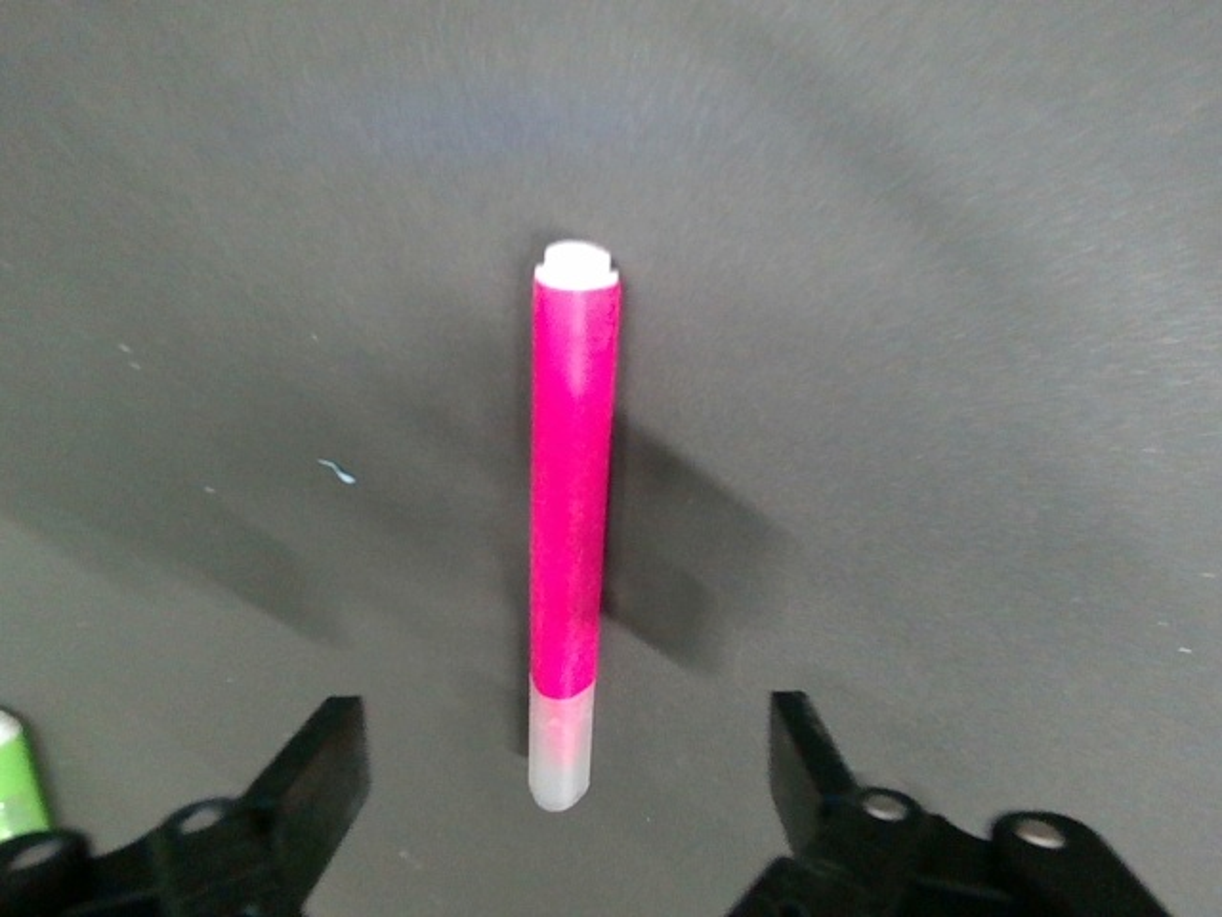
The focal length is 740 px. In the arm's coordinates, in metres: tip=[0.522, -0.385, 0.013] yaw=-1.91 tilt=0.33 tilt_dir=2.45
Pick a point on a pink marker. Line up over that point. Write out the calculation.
Pink marker: at (575, 277)
Where the gripper would land: (580, 703)
Error right in the picture ≈ 0.003 m
Error up in the picture ≈ 0.101 m
Picture right, in the arm's axes = (cos(yaw), sin(yaw)) = (cos(-1.91), sin(-1.91)) = (-0.333, -0.943)
Picture up, in the arm's axes = (-sin(yaw), cos(yaw)) = (0.943, -0.333)
Move = error right * picture right + error up * picture up = 0.003 * (-0.333, -0.943) + 0.101 * (0.943, -0.333) = (0.094, -0.036) m
New position = tip + move = (0.522, -0.385) + (0.094, -0.036) = (0.616, -0.421) m
Distance to move = sqrt(0.094^2 + (-0.036)^2) = 0.101 m
Lined up already (within 0.02 m)? 0.101 >= 0.02, so no
